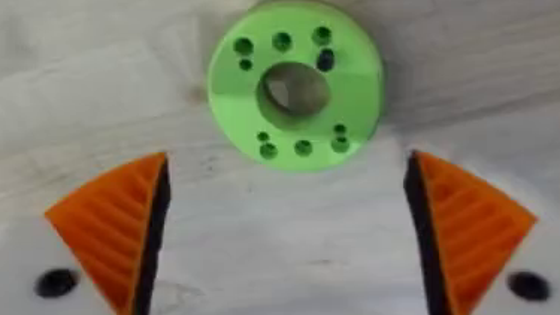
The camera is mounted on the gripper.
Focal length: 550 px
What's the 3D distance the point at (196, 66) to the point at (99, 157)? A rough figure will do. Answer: Approx. 92 mm.
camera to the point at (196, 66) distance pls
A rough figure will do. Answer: Approx. 292 mm.
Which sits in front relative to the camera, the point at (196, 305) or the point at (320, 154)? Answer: The point at (320, 154).
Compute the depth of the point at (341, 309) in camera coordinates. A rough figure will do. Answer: Approx. 362 mm.
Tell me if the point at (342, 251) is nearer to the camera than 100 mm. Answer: No.
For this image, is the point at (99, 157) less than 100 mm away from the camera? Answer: No.
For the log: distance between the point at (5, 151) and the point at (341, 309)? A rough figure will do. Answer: Approx. 238 mm.
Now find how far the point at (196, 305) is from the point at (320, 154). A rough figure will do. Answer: Approx. 166 mm.
